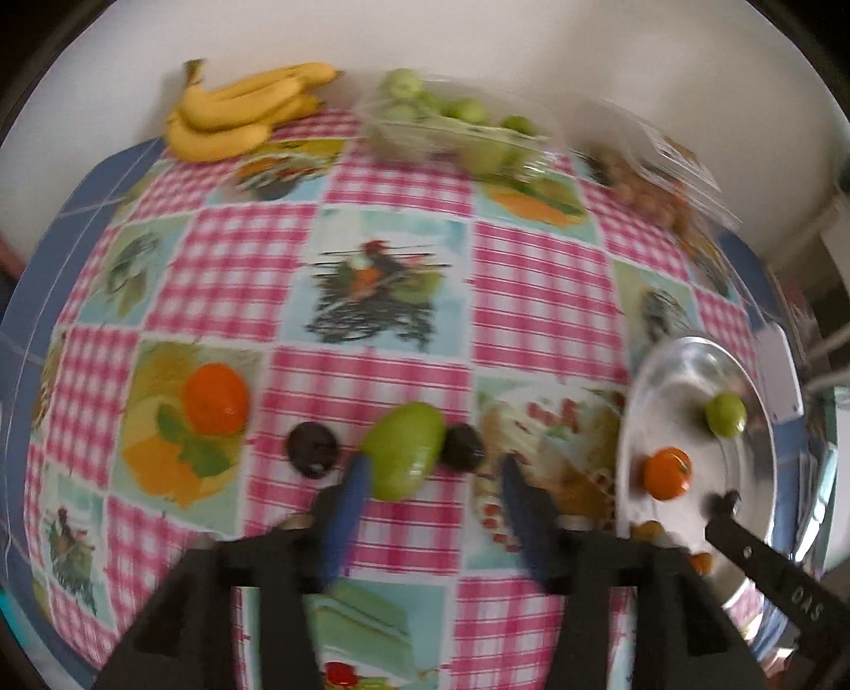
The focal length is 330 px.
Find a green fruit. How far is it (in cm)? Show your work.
Location: (402, 446)
Endpoints: (372, 428), (430, 472)
Span in the image = sqrt((430 - 372)**2 + (472 - 428)**2) = 73 px
True span ~ 3.5 cm
Distance = focal length * true span / span in the image = 330 * 3.5 / 73 = 15.8 cm
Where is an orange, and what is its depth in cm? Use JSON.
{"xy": [213, 391], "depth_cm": 14.3}
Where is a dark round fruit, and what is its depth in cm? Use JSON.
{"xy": [311, 444], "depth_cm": 15.3}
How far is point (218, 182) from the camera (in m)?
0.233
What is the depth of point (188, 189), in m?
0.228
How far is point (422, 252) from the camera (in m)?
0.224
